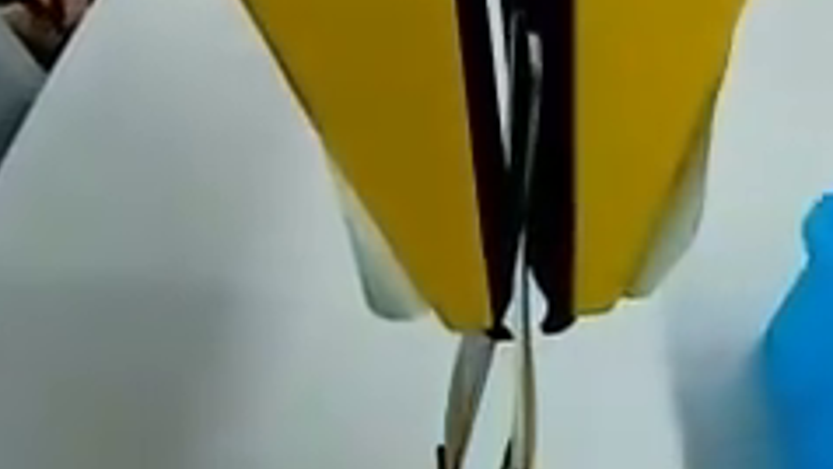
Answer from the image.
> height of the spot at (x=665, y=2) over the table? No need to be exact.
Its height is 14 cm.
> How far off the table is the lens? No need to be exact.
The camera is at 17 cm.
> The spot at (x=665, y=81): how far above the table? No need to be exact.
Its height is 13 cm.
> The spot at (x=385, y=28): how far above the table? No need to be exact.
It's 14 cm up.
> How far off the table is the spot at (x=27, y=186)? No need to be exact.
It's 0 cm up.
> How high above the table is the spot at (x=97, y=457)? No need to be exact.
Its height is 0 cm.
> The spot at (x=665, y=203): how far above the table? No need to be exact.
It's 12 cm up.
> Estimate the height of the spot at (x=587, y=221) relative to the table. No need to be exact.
It's 12 cm up.
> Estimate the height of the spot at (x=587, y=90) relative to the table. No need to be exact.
Its height is 13 cm.
